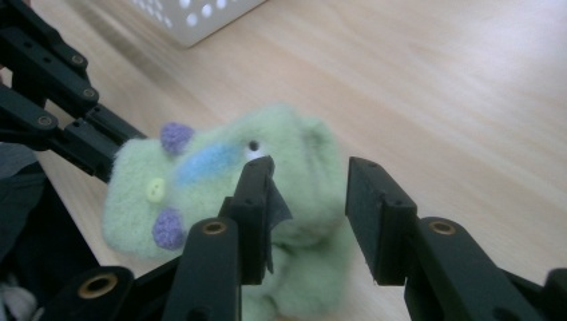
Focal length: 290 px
From the lens, the plush toy located at x=202, y=187 is about 10.7 centimeters away.
From where the picture was taken, the spot at pixel x=218, y=189 is about 10.5 centimeters away.
Of the spot at pixel x=67, y=157 and the spot at pixel x=268, y=193, the camera is farther from the spot at pixel x=67, y=157.
